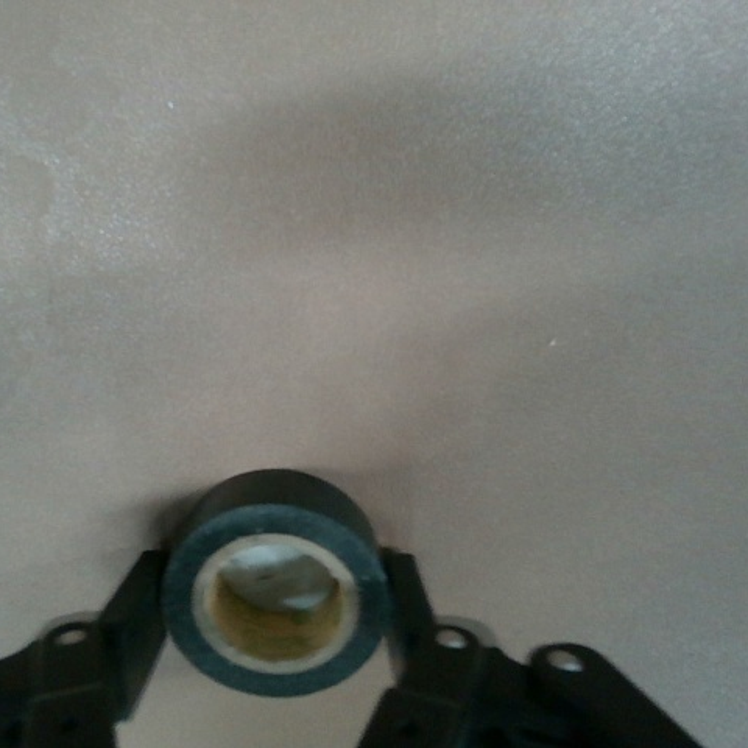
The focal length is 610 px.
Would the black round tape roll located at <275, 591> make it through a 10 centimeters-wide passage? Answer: yes
